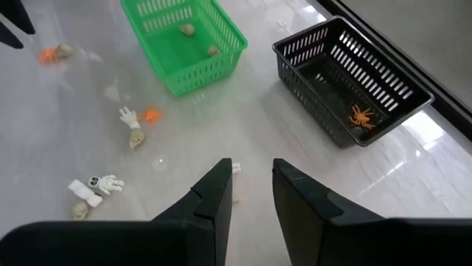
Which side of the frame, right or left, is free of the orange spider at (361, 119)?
left

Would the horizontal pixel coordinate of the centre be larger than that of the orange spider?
no

